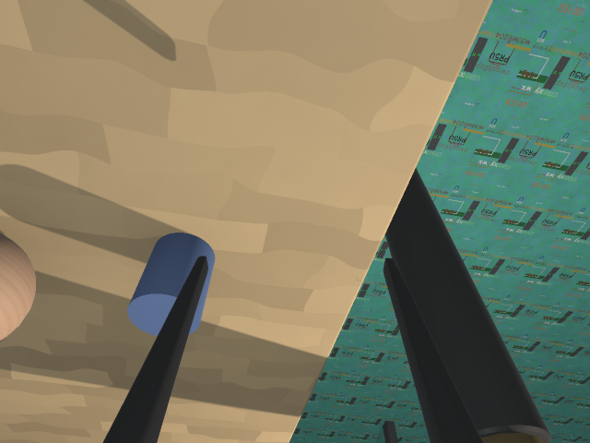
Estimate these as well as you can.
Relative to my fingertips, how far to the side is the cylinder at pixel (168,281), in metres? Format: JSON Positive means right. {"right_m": -0.060}
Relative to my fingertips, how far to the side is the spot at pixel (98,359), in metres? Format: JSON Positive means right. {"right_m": -0.151}
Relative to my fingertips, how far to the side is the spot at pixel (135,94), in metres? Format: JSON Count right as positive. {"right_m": -0.067}
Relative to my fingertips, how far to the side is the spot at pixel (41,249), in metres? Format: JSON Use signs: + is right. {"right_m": -0.144}
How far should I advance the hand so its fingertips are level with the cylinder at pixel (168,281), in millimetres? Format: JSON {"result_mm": 22}
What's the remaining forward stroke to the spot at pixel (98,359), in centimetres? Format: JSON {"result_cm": 6.6}
